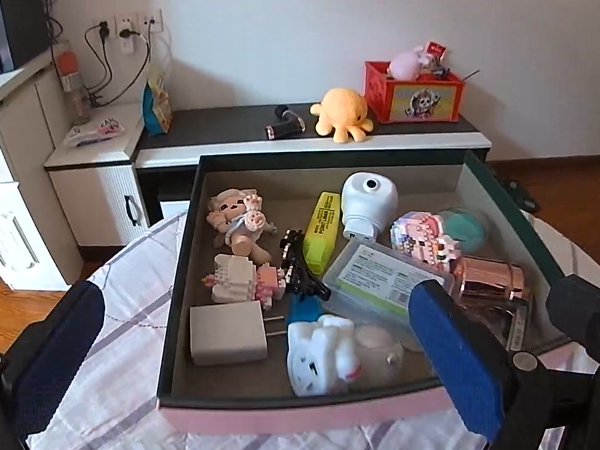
### If this photo were cut into a left photo and a right photo, which one, left or right, would the dark-rimmed storage box at <449, 170> mostly be missing from?
Left

### A vertical line starts at the photo's centre and slides sideways. To cross the dark-rimmed storage box at <449, 170> before reaching a side edge, which way should it slide, right or left?
Right

